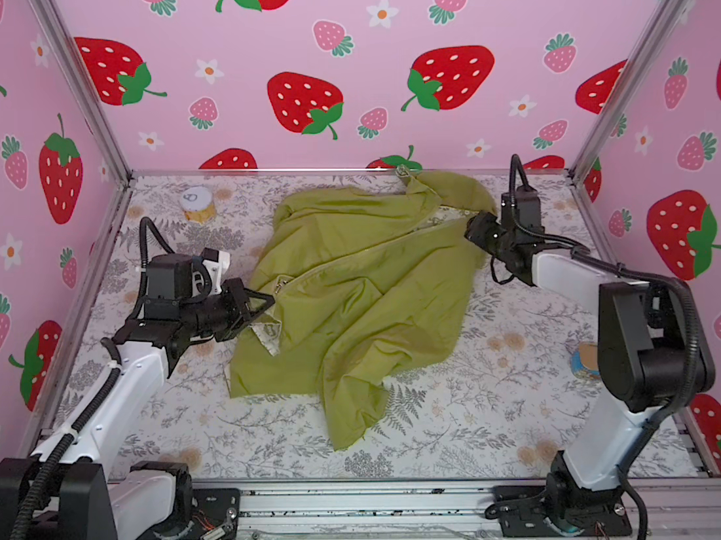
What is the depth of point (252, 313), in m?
0.771
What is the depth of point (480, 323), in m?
0.971
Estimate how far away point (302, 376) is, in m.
0.882
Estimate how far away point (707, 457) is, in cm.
86.0
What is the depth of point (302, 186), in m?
1.216
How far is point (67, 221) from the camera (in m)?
1.019
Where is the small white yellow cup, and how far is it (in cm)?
(197, 205), 110.8 cm
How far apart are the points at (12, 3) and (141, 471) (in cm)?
81.6
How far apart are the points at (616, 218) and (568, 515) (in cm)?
70.1
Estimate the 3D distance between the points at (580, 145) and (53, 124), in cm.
123.1
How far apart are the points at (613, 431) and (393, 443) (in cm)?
37.4
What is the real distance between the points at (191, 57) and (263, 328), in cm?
59.5
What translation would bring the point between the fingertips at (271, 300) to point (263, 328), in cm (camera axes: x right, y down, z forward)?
-2.5, 6.9, 8.9
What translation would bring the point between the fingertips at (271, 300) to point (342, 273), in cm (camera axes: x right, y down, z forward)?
12.9, -2.8, 16.0
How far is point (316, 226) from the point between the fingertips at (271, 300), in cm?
25.3
